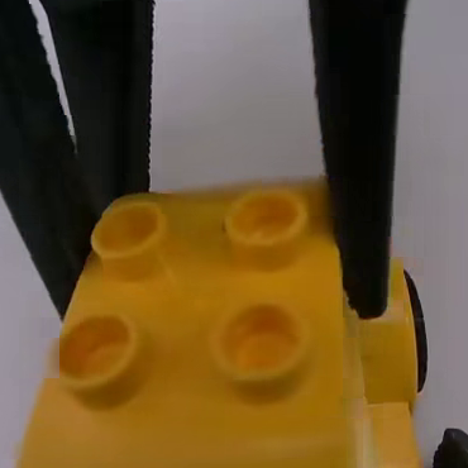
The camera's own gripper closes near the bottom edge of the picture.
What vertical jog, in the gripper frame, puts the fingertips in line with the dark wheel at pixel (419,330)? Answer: Up: 2.1 cm.
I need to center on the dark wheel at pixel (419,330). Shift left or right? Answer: Right.
